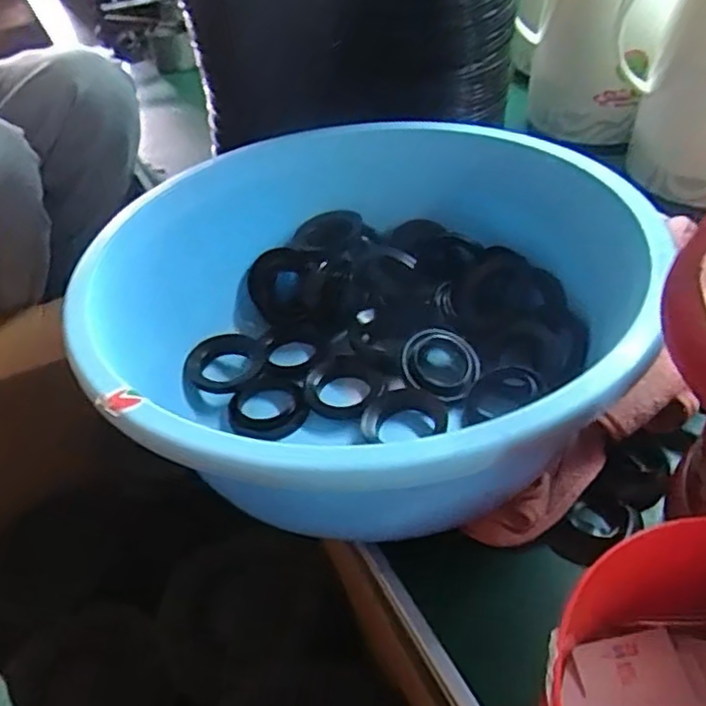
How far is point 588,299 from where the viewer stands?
1.520 ft

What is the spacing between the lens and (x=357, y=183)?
22.31 inches

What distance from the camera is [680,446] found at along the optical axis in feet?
1.50

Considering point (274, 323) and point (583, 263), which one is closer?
point (583, 263)

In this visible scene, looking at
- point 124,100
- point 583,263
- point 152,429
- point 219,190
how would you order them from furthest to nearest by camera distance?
point 124,100 → point 219,190 → point 583,263 → point 152,429

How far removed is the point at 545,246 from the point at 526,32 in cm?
36.5

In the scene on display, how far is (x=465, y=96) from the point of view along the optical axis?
1.897ft

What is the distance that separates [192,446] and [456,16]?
0.41m

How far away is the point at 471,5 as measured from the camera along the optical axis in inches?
20.50

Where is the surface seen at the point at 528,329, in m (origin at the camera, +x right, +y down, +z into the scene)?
(0.130, -0.017, 0.494)

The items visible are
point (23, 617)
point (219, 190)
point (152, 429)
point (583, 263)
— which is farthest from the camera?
point (23, 617)

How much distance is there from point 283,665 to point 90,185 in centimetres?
61.8

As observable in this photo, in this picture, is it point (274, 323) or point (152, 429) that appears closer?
point (152, 429)

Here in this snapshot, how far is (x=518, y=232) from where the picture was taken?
52.8 centimetres

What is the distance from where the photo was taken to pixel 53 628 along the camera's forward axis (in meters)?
0.63

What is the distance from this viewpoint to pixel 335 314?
0.55m

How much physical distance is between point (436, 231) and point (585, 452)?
0.758 ft

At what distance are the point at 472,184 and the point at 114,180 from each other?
1.609 feet

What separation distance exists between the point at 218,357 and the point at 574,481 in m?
0.29

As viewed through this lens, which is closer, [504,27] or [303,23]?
[504,27]

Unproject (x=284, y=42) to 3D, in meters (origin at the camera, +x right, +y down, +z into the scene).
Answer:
(-0.071, -0.321, 0.688)

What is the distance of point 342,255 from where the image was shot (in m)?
0.56

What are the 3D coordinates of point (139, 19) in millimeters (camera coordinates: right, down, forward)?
(-345, -540, 1079)
